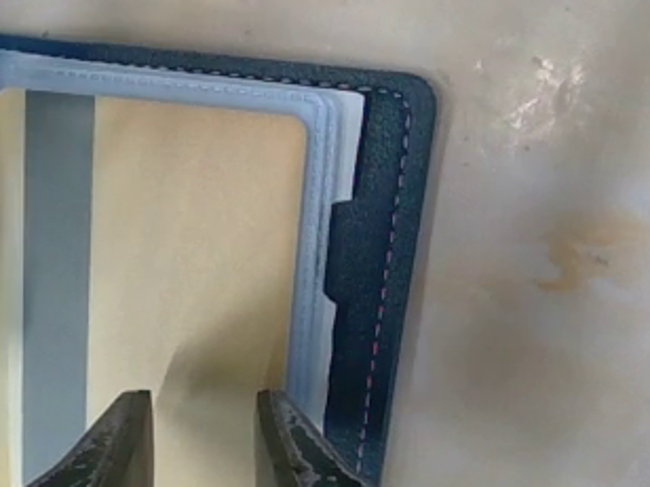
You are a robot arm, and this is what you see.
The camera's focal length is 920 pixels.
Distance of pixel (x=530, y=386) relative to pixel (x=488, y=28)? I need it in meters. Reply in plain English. distance from pixel (x=488, y=28) to pixel (x=530, y=386) is roughly 0.054 m
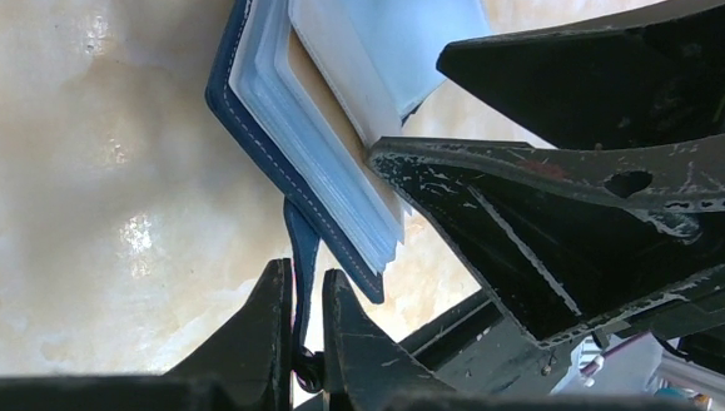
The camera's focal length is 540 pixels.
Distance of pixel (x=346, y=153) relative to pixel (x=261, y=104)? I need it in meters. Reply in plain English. distance from pixel (x=261, y=104) to pixel (x=346, y=153) is roughly 0.037 m
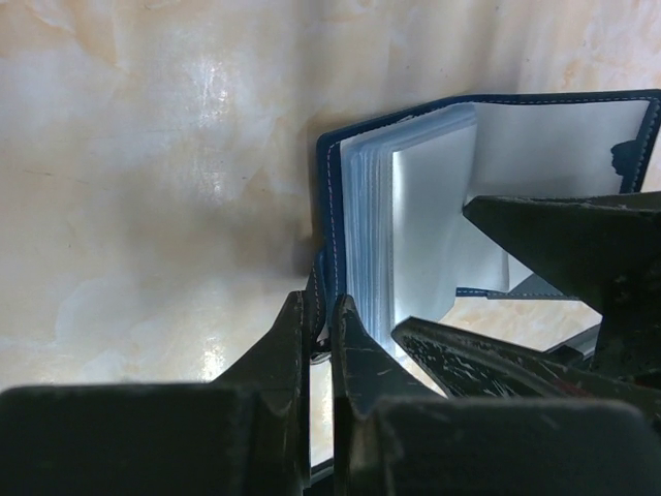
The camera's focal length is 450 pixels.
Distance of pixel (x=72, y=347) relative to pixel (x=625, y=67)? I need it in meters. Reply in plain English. distance from pixel (x=625, y=67) to pixel (x=72, y=347) is roughly 0.315 m
